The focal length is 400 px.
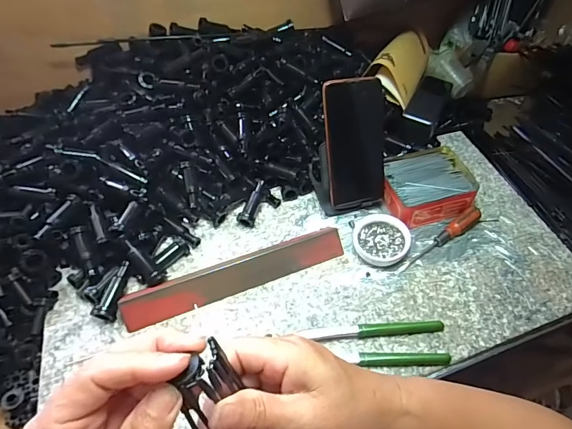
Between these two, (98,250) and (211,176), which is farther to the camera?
(211,176)

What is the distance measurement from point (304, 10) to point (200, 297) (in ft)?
1.726

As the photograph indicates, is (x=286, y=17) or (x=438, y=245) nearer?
(x=438, y=245)

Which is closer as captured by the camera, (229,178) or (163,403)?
(163,403)

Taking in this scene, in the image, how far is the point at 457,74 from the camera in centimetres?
72.0

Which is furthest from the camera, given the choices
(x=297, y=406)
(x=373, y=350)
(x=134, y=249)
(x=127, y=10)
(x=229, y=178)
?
(x=127, y=10)

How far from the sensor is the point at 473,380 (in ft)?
2.956

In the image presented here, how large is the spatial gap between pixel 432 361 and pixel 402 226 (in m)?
0.175

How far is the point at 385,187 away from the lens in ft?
1.806

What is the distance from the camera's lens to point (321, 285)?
1.624 feet

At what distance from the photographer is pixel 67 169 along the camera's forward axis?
53.8 centimetres

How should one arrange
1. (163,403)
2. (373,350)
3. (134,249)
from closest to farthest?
1. (163,403)
2. (373,350)
3. (134,249)

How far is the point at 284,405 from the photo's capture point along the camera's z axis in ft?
0.783

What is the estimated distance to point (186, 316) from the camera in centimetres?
48.4

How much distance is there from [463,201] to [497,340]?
7.65 inches

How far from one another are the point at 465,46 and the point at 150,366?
763 mm

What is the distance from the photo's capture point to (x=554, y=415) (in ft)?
0.956

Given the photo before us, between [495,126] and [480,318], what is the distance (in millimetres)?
422

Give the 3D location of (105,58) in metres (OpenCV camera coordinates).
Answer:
(-0.267, -0.237, 0.657)

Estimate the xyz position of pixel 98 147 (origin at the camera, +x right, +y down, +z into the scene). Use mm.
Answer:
(-241, -89, 574)

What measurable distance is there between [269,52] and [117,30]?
0.767ft

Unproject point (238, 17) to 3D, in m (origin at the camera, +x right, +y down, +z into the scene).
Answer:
(-0.074, -0.333, 0.694)

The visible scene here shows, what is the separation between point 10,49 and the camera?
0.670 meters
